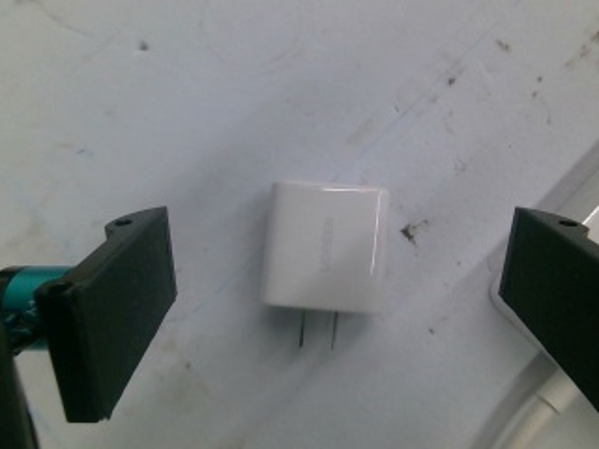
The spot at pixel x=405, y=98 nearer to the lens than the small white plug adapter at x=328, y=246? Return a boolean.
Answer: False
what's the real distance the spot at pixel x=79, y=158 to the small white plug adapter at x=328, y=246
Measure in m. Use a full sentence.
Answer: The straight-line distance between the spot at pixel x=79, y=158 and the small white plug adapter at x=328, y=246 is 0.124 m.
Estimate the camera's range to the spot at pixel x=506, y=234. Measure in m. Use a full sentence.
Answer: In camera coordinates, the spot at pixel x=506, y=234 has a depth of 0.177 m.
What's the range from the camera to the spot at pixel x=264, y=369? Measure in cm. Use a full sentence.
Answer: From the lens, the spot at pixel x=264, y=369 is about 17.0 cm away.
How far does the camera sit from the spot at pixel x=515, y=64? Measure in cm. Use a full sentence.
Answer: Measured from the camera, the spot at pixel x=515, y=64 is 19.0 cm away.
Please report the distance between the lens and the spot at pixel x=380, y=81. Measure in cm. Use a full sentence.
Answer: The spot at pixel x=380, y=81 appears at a camera distance of 19.0 cm.
